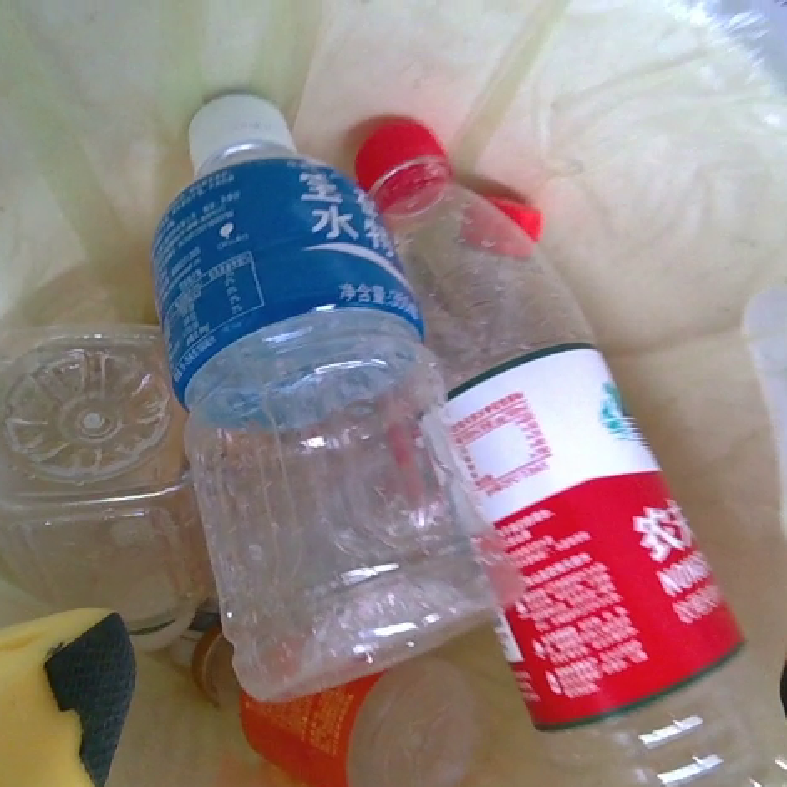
Input: From this photo, how wide is the blue-labelled bottle at x=271, y=269? Answer in inches.
Output: 2.2
Input: Measure the straight-line distance from the red-and-white labelled bottle at x=597, y=553 to the blue-labelled bottle at x=271, y=269. Answer in inches.
Output: 4.0
